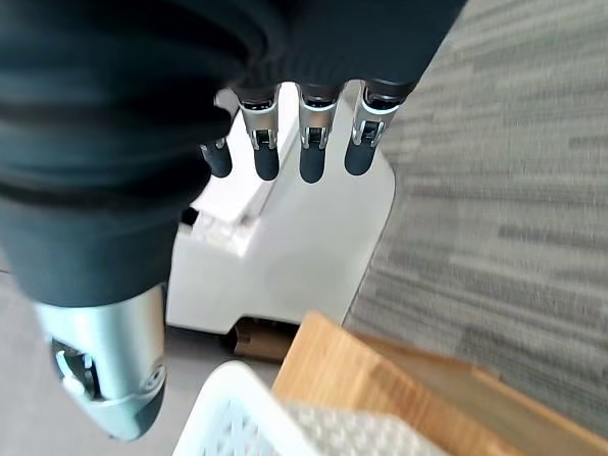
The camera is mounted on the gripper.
camera depth of the point at (286,64) - 80 mm
depth at the point at (115,180) - 58 mm
the point at (400,301) camera distance - 720 mm
spatial distance the point at (343,61) to the point at (286,64) - 14 mm
